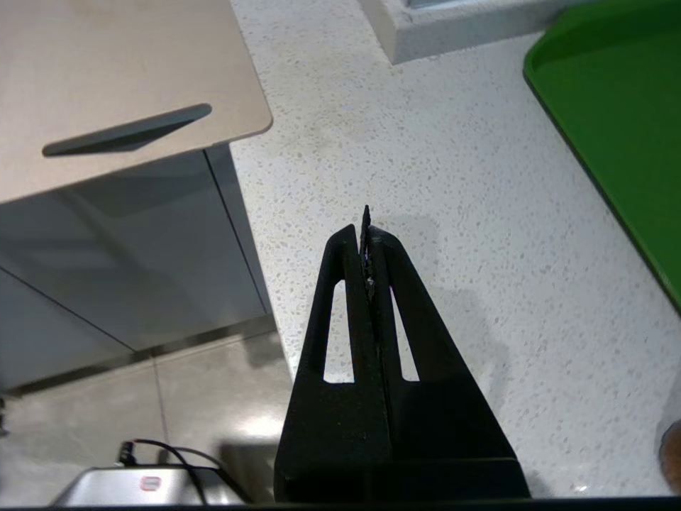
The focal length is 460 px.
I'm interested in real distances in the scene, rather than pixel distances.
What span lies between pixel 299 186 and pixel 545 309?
0.21 m

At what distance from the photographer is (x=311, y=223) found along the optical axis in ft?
1.21

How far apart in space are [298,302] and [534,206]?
211 mm

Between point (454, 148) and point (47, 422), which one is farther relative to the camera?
point (47, 422)

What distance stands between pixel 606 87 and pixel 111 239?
600 mm

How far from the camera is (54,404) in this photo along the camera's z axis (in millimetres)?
1059

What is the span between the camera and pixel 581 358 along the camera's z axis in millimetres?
330

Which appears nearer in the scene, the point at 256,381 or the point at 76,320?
the point at 76,320

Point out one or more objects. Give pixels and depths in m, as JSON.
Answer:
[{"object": "board", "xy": [106, 78], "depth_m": 0.415}]

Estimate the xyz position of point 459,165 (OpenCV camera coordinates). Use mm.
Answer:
(102, -78, 398)

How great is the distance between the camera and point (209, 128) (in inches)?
15.68

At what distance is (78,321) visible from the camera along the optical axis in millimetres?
793

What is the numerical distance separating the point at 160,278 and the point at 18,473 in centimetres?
66.5

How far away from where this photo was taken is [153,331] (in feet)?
3.13

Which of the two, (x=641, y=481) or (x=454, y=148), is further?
(x=454, y=148)

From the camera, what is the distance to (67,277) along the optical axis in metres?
0.65

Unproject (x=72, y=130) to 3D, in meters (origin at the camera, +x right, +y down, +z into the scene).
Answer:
(-0.237, -0.111, 0.390)

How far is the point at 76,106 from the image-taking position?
0.40 m
